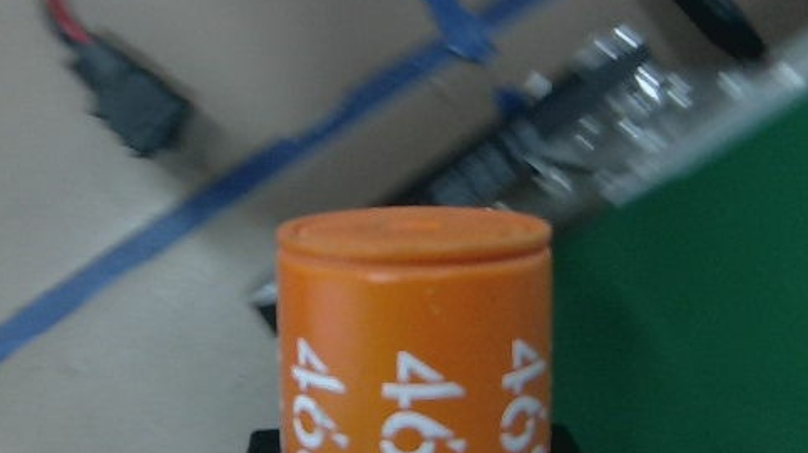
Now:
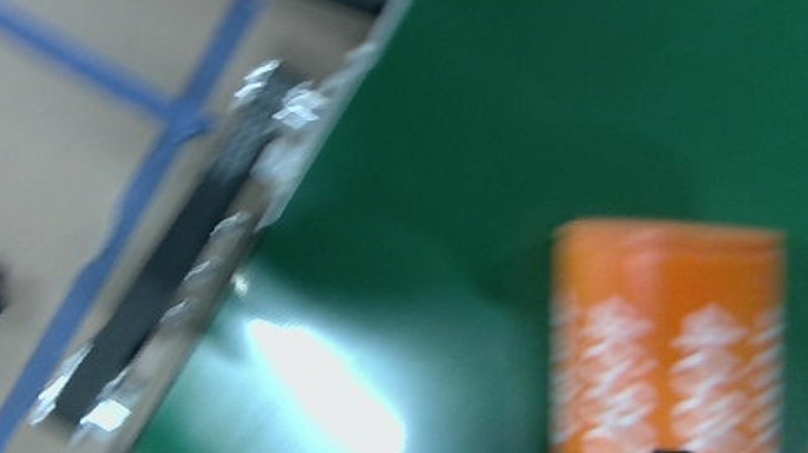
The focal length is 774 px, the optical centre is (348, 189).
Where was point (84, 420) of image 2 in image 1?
moved
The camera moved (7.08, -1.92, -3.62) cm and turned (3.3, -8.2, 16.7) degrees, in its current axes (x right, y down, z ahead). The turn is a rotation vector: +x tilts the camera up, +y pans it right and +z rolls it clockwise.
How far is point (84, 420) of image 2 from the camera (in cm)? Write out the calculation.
In image 1: it moved, so can't triangulate
Depth ≈ 21.9 cm
